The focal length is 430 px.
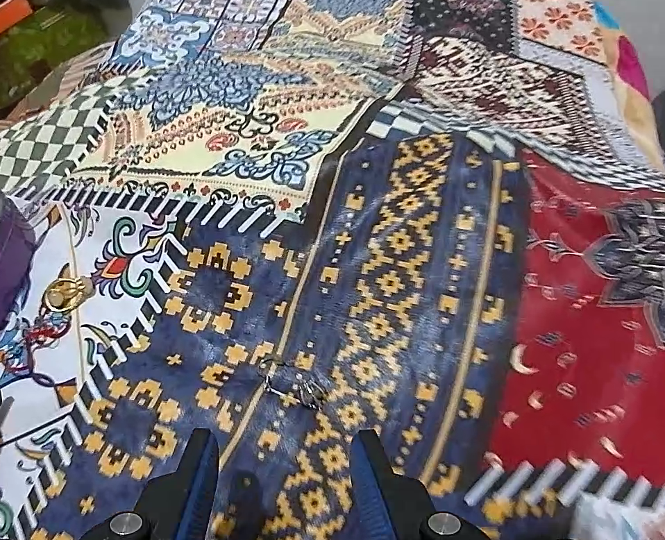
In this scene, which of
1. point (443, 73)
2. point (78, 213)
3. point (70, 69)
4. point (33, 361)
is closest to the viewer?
point (33, 361)

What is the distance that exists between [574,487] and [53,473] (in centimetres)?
18.2

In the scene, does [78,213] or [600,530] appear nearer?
[600,530]

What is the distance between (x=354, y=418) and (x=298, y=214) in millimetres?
89

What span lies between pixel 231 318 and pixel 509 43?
0.51m

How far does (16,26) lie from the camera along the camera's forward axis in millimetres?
1018

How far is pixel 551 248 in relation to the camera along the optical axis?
6.60 inches

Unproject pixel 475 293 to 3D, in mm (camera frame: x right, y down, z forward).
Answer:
(57, 8, 164)

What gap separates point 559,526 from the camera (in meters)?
0.08

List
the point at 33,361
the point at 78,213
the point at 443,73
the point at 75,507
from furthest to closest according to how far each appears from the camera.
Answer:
the point at 443,73 → the point at 78,213 → the point at 33,361 → the point at 75,507

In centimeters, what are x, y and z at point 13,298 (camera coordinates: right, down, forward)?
(-17.4, 0.9, 18.8)

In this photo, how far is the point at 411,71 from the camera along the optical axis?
1.449ft

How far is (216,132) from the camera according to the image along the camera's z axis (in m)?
0.22

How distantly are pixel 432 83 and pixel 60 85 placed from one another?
38.32 inches

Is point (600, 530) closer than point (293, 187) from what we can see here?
Yes

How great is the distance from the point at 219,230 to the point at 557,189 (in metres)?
0.16

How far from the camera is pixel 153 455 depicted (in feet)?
0.45

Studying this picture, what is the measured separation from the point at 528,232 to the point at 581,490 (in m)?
0.11

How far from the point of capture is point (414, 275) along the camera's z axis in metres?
0.17

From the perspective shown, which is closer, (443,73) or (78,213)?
(78,213)

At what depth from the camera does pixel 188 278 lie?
0.617 ft

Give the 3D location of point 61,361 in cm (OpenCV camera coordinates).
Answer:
(-12.2, 3.8, 16.2)

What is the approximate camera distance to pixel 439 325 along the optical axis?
162 millimetres
